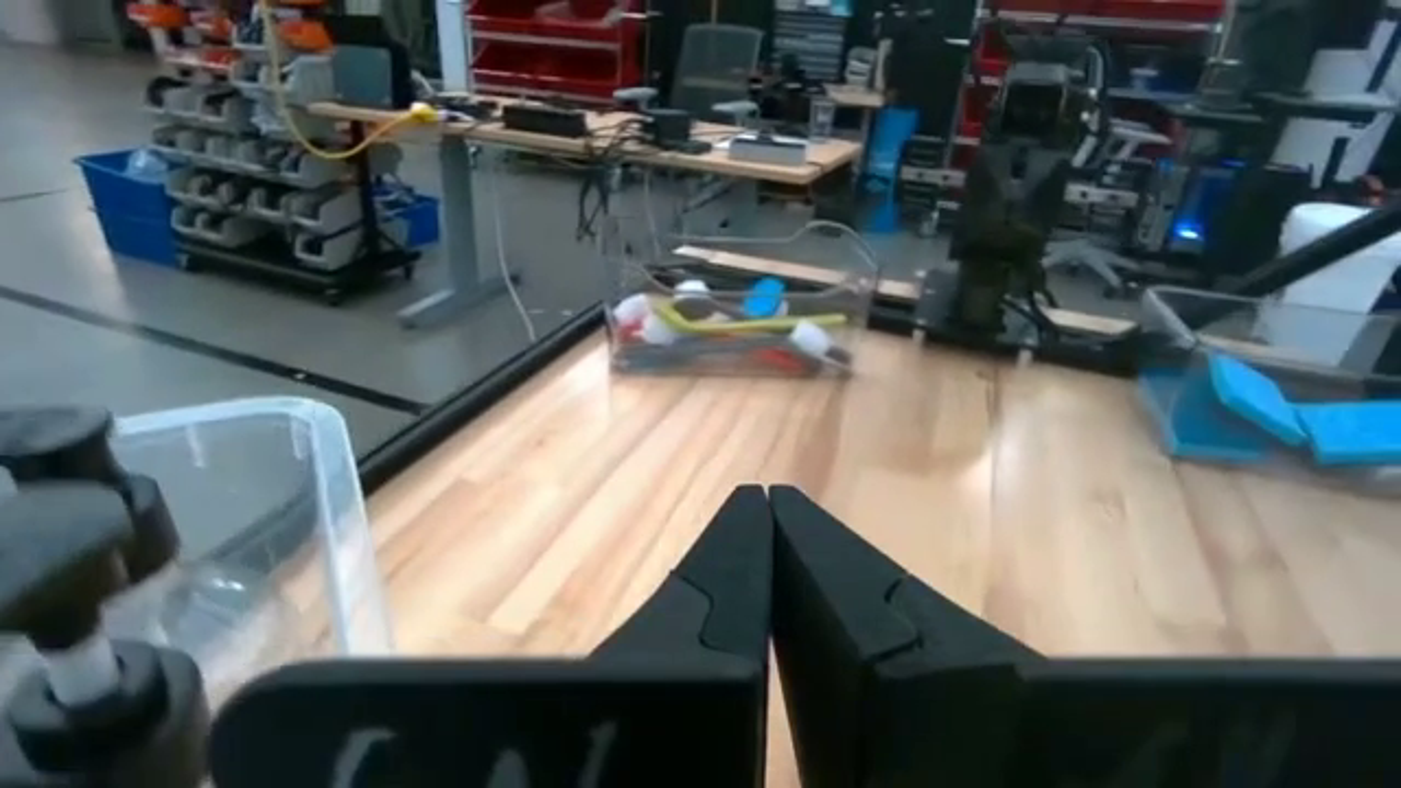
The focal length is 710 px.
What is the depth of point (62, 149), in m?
4.064
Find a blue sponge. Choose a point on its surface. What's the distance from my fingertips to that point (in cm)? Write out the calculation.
Where the fingertips would meet: pixel (771, 524), depth ≈ 11.0 cm
Blue sponge: pixel (1248, 392), depth ≈ 55.8 cm
Forward = object depth − fingertip depth = 55.8 − 11.0 = 44.8 cm
Right of the fingertips ≈ 42.2 cm
Down from the fingertips ≈ -2.5 cm
Total distance = √(forward² + right² + down²) = √(44.8² + 42.2² + (-2.5)²) = 61.6 cm
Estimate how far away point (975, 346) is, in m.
0.738
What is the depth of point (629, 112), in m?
2.438
